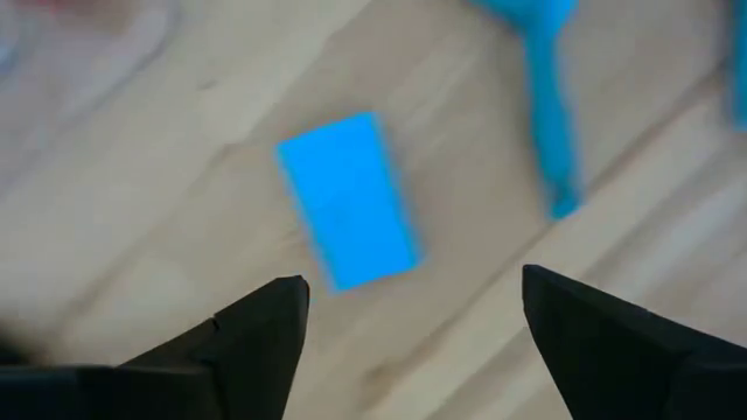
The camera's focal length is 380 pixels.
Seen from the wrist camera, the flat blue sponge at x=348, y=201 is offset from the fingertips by 0.028 m to the left.
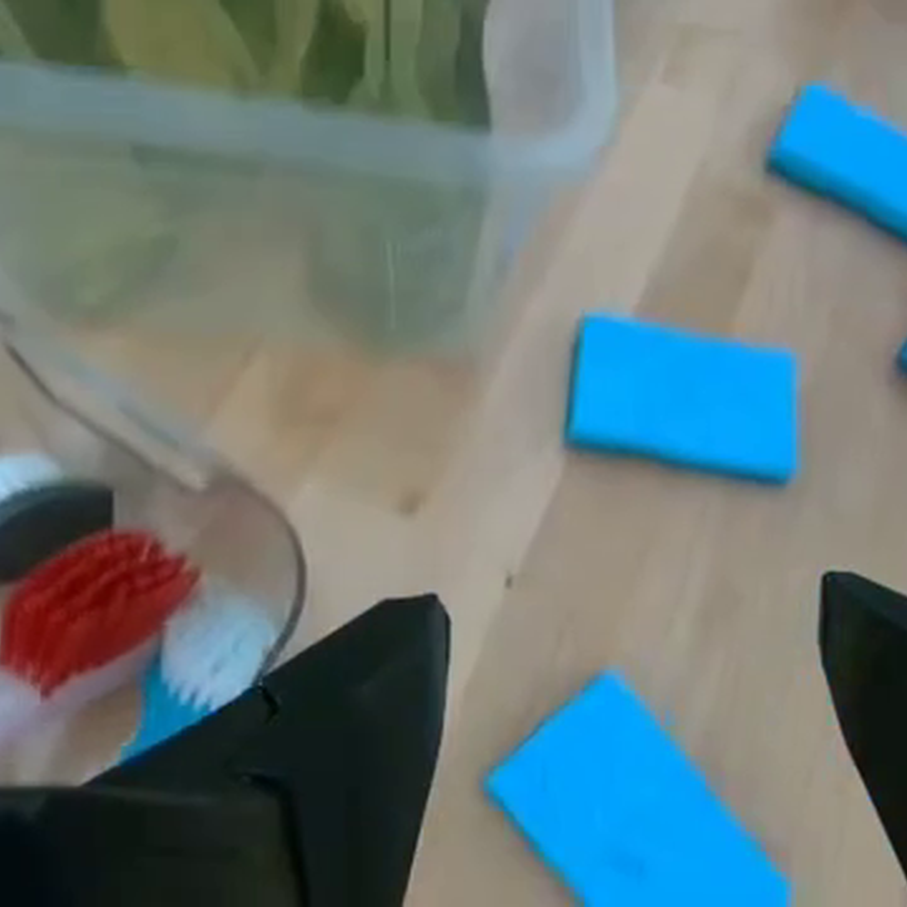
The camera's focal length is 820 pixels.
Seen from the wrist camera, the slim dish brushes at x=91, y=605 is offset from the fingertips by 0.147 m to the left.
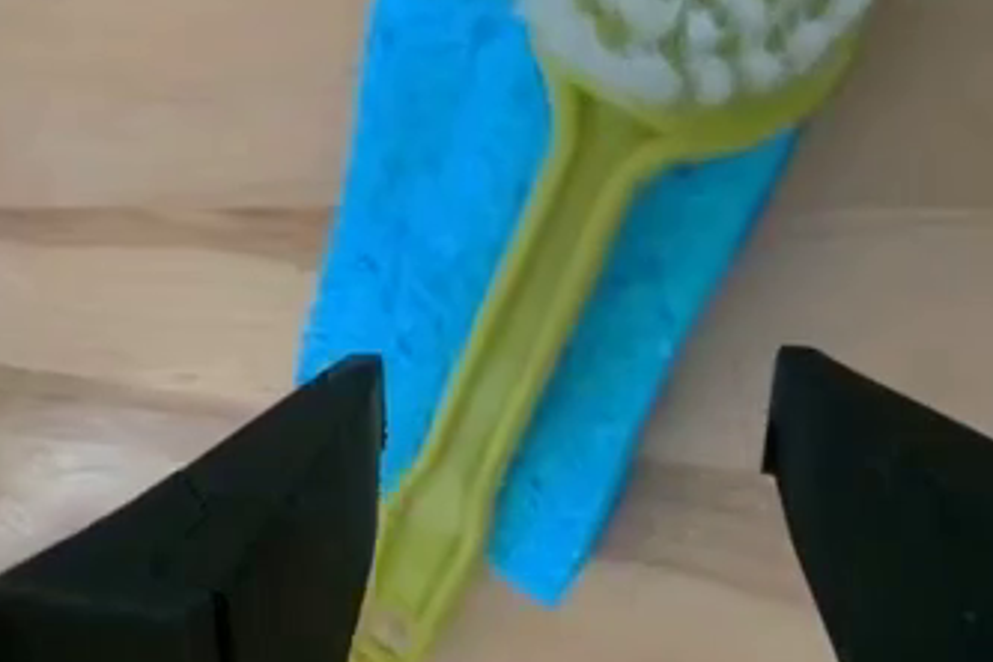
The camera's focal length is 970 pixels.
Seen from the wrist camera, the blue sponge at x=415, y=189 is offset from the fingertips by 0.020 m to the left.
